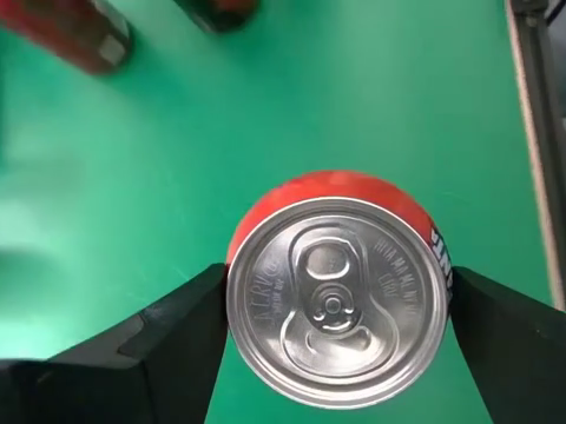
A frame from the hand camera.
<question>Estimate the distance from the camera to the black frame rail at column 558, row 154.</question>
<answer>256 millimeters or so.</answer>
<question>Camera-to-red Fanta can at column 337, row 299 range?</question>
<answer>93 millimeters or so.</answer>
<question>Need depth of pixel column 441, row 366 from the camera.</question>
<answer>Pixel column 441, row 366 sits about 266 millimeters away.</answer>
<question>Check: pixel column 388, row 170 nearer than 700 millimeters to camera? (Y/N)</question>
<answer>Y</answer>
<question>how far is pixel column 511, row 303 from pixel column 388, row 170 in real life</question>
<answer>Roughly 220 millimeters.</answer>
